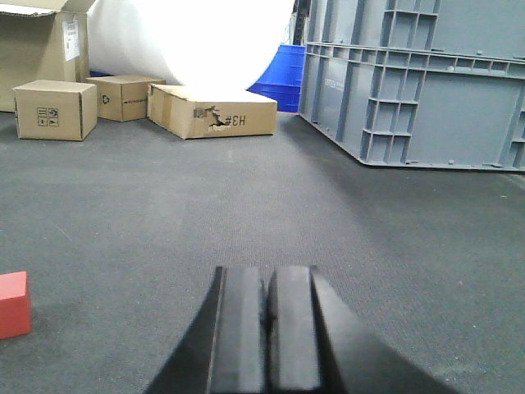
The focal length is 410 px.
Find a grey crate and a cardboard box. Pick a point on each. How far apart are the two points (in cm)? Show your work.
Grey crate: at (396, 107), depth ≈ 76.1 cm
Cardboard box: at (192, 112), depth ≈ 88.2 cm
Difference across the image ≈ 40.2 cm
Depth difference = 88.2 - 76.1 = 12.1 cm
Total distance = √(difference across the image² + depth difference²) = √(40.2² + 12.1²) = 42.0 cm
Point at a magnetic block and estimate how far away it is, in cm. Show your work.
Pixel: (15, 301)
Opposite edges: (15, 272), (15, 336)
Apparent size = 336 - 272 = 64 px
Real size ≈ 4.8 cm
Depth = focal length × real size / apparent size = 410 × 4.8 / 64 = 30.8 cm
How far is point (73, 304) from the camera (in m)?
0.35
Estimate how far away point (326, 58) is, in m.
1.05
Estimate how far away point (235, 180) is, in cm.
68.1
